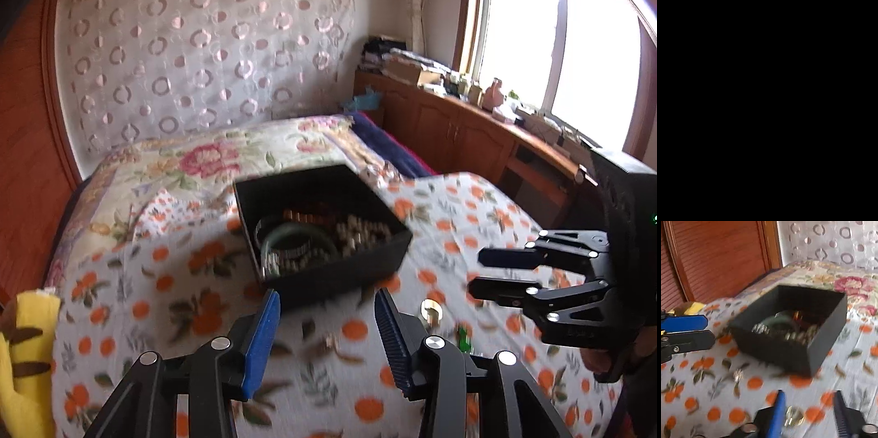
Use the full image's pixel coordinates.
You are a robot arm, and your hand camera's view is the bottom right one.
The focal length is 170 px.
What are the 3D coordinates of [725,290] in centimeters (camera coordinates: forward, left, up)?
(110.8, 29.4, 25.7)

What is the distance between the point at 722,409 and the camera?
0.191 metres

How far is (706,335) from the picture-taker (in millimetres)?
156

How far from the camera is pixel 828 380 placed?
0.187 metres

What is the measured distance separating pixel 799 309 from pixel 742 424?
206 mm

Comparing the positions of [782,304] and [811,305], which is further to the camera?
[782,304]

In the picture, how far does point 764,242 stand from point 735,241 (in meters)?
0.295

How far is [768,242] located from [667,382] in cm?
131.1

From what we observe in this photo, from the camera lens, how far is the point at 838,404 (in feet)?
0.287

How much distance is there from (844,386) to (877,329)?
0.121m

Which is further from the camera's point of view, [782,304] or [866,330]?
[782,304]

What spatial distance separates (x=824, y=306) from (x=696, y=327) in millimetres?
190

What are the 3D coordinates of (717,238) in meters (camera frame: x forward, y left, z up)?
(0.940, 0.350, 0.563)

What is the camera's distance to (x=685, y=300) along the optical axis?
0.918m

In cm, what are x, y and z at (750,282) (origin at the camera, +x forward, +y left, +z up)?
(127.4, 15.0, 35.3)

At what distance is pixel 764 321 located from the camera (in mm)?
281

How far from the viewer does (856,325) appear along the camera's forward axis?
0.824ft

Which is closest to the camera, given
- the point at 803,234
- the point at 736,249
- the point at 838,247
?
the point at 736,249

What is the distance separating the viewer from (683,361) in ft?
0.961

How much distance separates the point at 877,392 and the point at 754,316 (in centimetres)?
20.4

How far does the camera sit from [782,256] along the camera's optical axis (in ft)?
7.551

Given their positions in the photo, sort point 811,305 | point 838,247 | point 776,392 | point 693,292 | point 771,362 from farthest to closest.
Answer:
point 838,247
point 693,292
point 811,305
point 771,362
point 776,392

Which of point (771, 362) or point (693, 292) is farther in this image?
point (693, 292)
